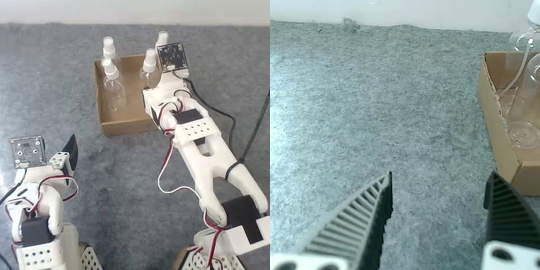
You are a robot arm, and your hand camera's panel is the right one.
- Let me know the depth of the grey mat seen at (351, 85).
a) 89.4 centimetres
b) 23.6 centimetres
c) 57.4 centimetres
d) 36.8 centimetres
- d
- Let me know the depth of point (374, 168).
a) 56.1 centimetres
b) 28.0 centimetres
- b
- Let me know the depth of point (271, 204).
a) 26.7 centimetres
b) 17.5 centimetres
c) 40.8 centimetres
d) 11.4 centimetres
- a
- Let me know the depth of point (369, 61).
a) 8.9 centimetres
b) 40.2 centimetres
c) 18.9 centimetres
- b
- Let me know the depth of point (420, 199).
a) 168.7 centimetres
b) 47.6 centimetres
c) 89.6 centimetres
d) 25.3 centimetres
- d
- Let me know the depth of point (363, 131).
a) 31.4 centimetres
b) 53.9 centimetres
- a
